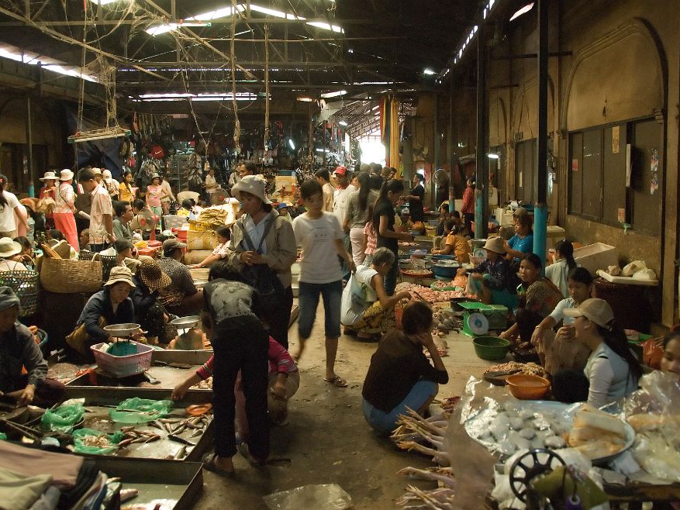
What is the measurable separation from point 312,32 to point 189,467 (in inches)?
645

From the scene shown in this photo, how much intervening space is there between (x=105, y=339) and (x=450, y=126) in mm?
16481

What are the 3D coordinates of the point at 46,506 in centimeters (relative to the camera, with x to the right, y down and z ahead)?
(-131, 112, 292)

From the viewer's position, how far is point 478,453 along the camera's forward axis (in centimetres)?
344

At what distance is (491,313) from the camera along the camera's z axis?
7.70 meters

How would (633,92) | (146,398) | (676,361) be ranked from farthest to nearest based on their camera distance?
(633,92)
(146,398)
(676,361)

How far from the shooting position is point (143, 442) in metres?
4.85

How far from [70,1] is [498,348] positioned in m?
15.4

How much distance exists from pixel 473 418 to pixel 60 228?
1157 cm

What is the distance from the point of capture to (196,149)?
27.3m

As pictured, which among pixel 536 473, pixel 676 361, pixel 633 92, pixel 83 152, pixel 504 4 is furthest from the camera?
pixel 83 152

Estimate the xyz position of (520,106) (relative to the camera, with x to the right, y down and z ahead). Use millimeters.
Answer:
(4548, -3737, 16215)

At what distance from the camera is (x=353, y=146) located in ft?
171

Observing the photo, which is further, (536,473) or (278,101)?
(278,101)

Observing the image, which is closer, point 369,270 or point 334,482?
point 334,482

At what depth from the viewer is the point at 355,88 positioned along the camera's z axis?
24071 mm

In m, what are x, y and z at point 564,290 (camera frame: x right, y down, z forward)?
(2.59, 0.41, 7.41)

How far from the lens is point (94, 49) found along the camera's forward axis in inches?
486

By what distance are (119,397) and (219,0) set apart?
15.5 m

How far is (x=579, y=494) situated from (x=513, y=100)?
15677 millimetres

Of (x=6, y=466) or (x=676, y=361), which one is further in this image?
(x=676, y=361)

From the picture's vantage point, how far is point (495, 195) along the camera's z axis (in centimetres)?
1872

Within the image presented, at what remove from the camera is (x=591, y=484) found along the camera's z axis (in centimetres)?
268
